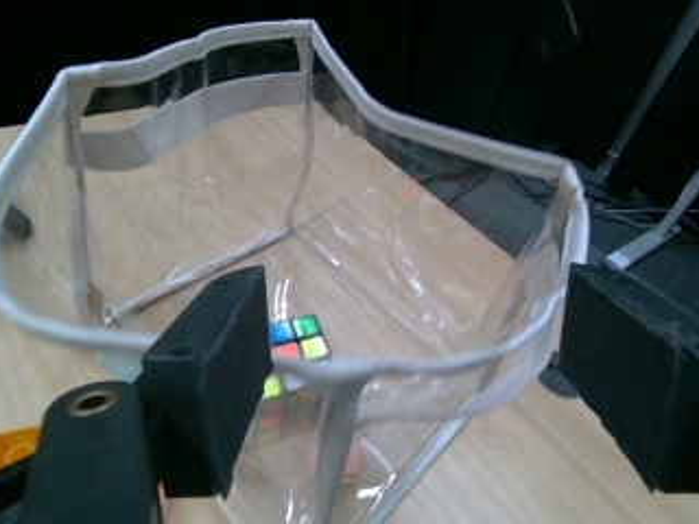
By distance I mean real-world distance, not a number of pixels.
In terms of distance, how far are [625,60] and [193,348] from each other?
7.062 feet

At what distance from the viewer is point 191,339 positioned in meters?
0.071

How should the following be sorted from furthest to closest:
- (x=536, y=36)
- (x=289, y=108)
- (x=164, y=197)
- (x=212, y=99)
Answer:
(x=536, y=36) → (x=164, y=197) → (x=289, y=108) → (x=212, y=99)

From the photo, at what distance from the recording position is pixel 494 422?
35.9cm

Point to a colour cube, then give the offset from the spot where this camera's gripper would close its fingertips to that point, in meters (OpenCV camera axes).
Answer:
(298, 343), offset (-0.048, 0.047, 0.200)

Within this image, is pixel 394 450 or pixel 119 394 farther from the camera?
pixel 394 450

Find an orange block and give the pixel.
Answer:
(9, 448)

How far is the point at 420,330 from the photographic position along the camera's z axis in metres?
0.413

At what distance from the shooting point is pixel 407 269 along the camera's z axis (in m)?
0.466

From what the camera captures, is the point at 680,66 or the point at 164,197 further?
the point at 680,66

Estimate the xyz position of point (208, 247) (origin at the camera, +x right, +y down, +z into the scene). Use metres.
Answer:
(-0.128, -0.013, 0.443)

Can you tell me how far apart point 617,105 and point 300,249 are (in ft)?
6.263

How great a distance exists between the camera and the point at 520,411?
1.209 ft

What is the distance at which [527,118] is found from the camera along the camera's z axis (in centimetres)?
172.5

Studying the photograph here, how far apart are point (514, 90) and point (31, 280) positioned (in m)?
1.473

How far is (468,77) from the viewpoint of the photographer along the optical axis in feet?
4.943

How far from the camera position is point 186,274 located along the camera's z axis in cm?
41.2

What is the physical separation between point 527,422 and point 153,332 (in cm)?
29.6

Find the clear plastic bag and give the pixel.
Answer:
(243, 219)

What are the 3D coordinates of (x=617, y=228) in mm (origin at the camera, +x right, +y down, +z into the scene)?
(1005, -127, 1727)
